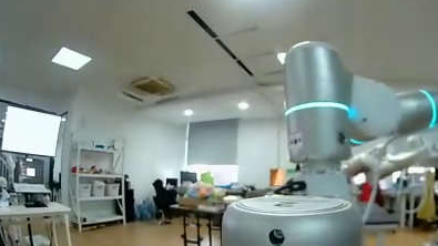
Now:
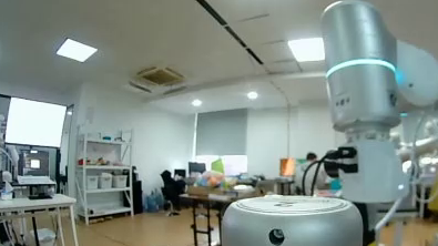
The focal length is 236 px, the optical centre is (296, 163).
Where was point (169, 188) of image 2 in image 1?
[160, 198]
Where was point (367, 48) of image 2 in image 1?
[320, 91]
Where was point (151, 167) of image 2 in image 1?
[143, 176]
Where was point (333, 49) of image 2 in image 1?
[292, 90]
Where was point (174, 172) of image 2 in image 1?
[166, 181]
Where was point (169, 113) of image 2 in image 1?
[161, 122]
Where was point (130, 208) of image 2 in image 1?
[122, 217]
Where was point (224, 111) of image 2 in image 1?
[215, 121]
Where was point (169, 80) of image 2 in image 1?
[161, 90]
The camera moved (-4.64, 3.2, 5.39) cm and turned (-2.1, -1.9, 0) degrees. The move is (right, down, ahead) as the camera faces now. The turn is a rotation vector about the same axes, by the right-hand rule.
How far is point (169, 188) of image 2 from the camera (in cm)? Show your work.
Same point in image 1: (160, 198)
Lens distortion: too large to triangulate
Estimated depth ~ 456.8 cm
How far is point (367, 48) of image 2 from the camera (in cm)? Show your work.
Same point in image 1: (320, 91)
Lens distortion: too large to triangulate
Estimated depth ~ 26.2 cm
